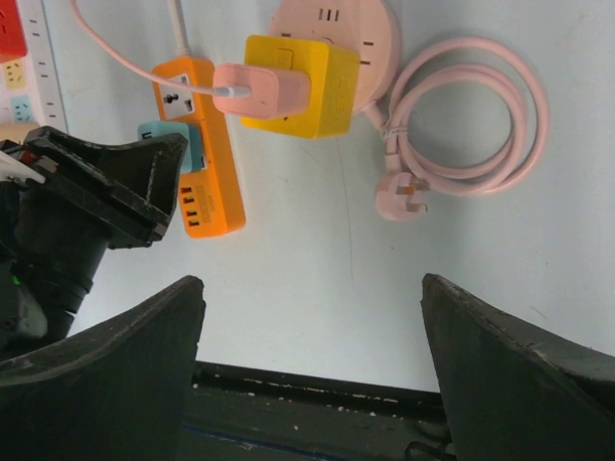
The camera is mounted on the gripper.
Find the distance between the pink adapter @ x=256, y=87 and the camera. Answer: About 23.6cm
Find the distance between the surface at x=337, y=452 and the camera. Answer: About 42.9cm
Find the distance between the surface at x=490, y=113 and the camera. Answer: About 30.6cm
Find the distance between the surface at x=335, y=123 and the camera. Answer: About 29.6cm
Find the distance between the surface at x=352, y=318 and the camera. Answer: About 39.2cm
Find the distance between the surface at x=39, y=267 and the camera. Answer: About 24.5cm
